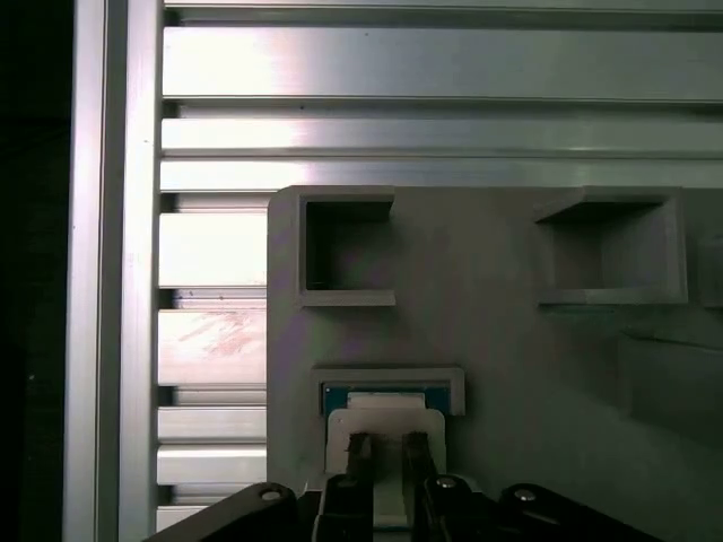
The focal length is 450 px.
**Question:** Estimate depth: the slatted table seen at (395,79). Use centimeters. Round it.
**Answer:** Approximately 19 cm.

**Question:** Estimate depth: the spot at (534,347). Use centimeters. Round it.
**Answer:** Approximately 18 cm.

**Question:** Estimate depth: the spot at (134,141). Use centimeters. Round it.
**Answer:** Approximately 19 cm.

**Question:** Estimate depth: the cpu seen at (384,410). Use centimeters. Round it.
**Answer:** Approximately 16 cm.

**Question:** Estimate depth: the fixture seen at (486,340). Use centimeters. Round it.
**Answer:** Approximately 18 cm.

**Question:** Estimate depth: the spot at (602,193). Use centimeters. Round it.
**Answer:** Approximately 14 cm.

